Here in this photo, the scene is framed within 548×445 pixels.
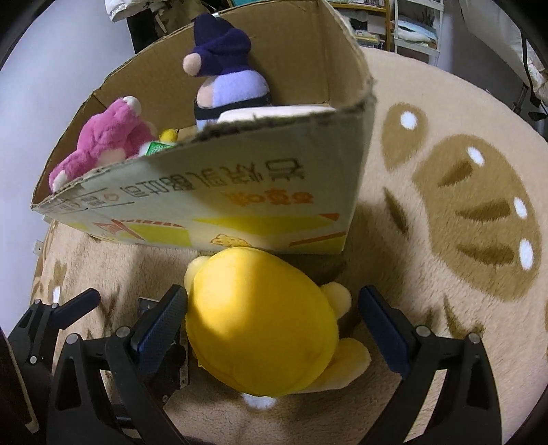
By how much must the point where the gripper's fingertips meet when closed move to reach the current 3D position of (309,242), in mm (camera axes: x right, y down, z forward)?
(16, -29, -28)

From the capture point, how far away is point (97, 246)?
19.2 centimetres

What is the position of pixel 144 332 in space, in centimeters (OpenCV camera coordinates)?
(-5.2, 4.2, 6.6)

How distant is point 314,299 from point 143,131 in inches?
6.64

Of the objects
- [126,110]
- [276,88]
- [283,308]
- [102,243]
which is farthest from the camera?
[102,243]

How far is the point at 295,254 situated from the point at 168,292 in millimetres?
79

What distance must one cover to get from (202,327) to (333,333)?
2.50 inches

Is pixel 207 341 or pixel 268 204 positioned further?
pixel 207 341

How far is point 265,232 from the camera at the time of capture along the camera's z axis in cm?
9.0

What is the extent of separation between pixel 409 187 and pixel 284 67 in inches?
5.30

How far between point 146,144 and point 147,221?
87mm

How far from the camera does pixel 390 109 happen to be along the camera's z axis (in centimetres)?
15.9

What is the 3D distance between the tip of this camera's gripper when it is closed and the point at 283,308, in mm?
45

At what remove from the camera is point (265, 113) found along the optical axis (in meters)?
0.071

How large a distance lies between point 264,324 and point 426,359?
0.221ft

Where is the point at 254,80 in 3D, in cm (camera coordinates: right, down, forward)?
(-1.1, -8.7, 10.4)

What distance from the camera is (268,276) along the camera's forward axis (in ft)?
0.306

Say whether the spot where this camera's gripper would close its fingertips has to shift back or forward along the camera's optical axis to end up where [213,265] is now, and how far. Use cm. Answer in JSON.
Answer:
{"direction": "back", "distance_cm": 2.2}

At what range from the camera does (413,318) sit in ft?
0.324

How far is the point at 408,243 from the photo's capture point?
0.116 metres

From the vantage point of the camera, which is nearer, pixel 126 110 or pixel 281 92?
pixel 126 110

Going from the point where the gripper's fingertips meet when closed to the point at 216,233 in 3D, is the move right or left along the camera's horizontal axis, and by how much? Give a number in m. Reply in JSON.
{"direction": "left", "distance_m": 0.028}

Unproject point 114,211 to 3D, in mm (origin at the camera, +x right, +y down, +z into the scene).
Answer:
(-72, -7, 76)

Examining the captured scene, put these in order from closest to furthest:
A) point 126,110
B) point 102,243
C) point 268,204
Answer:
point 268,204 → point 126,110 → point 102,243

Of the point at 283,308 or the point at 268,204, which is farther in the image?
the point at 283,308

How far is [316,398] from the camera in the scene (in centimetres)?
9.7

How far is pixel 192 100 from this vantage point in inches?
6.66
